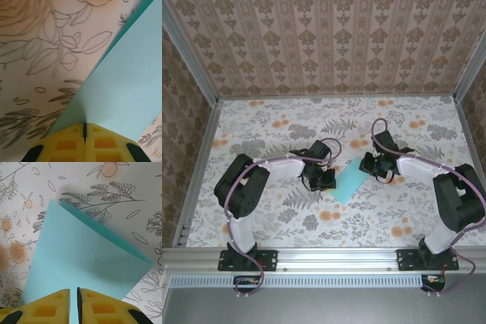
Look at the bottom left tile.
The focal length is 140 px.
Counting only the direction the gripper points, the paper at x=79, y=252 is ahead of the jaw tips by 43 mm.
